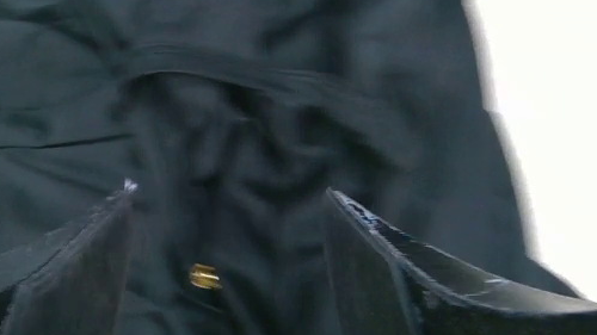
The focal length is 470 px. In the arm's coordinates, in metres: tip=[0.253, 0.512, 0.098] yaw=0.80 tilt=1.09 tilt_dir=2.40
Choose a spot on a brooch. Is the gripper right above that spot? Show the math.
Brooch: at (205, 274)
Going straight down, the gripper lands at: (233, 214)
Offset right in the image: about -0.012 m
Offset up in the image: about -0.027 m
Image right, in the arm's axes = (cos(yaw), sin(yaw)) = (cos(0.80), sin(0.80)) = (0.697, 0.717)
Image up, in the arm's axes = (-sin(yaw), cos(yaw)) = (-0.717, 0.697)
Move = offset right * image right + offset up * image up = -0.012 * (0.697, 0.717) + (-0.027) * (-0.717, 0.697) = (0.011, -0.027) m
Goal = tip + move = (0.253, 0.512) + (0.011, -0.027) = (0.264, 0.485) m
Length of the move = sqrt(0.011^2 + (-0.027)^2) = 0.029 m
Lined up (within 0.02 m)? 0.029 >= 0.02, so no
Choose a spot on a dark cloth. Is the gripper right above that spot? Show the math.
Dark cloth: at (245, 67)
Going straight down, the gripper lands at: (233, 214)
Offset right in the image: about 0.006 m
Offset up in the image: about 0.060 m
Image right, in the arm's axes = (cos(yaw), sin(yaw)) = (cos(0.80), sin(0.80)) = (0.697, 0.717)
Image up, in the arm's axes = (-sin(yaw), cos(yaw)) = (-0.717, 0.697)
Move = offset right * image right + offset up * image up = 0.006 * (0.697, 0.717) + 0.060 * (-0.717, 0.697) = (-0.039, 0.046) m
Goal = tip + move = (0.253, 0.512) + (-0.039, 0.046) = (0.214, 0.558) m
Length of the move = sqrt((-0.039)^2 + 0.046^2) = 0.060 m
Lined up (within 0.02 m)? 0.060 >= 0.02, so no
